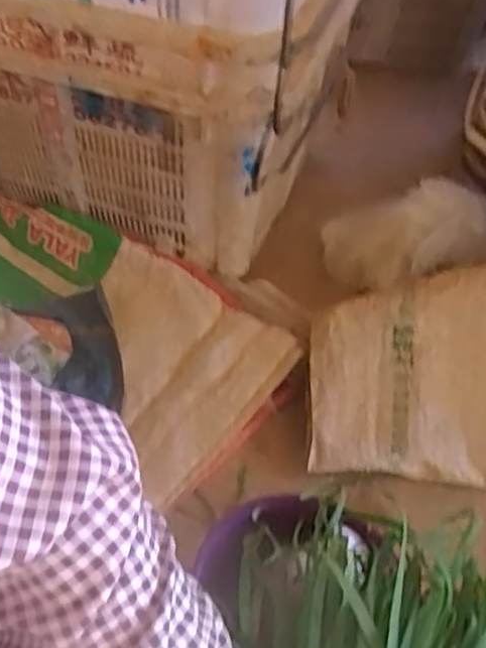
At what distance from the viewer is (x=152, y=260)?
3.731 ft

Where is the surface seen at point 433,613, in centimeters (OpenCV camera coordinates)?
(13.5, 21.2, 48.7)

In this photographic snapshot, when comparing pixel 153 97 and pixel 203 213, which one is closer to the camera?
pixel 153 97

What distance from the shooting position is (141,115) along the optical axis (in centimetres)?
93.0

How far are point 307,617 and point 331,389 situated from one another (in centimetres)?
49.1

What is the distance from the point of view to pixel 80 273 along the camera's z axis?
111.5 centimetres

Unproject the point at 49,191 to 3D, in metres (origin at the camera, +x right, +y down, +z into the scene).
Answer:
(-0.322, -0.209, 1.113)

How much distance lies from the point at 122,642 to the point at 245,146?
735 mm

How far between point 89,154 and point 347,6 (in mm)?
410

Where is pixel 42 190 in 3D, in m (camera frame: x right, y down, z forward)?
(-0.335, -0.212, 1.119)

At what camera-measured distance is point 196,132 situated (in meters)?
0.923

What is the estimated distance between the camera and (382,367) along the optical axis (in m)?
1.012

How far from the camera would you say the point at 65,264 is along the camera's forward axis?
44.69 inches

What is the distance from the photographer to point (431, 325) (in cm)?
104.9

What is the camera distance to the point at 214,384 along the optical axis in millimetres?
1013

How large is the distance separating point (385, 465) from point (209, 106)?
1.708ft

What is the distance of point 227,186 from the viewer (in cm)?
99.3

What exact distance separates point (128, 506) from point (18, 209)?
97.3cm

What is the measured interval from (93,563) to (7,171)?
966 mm
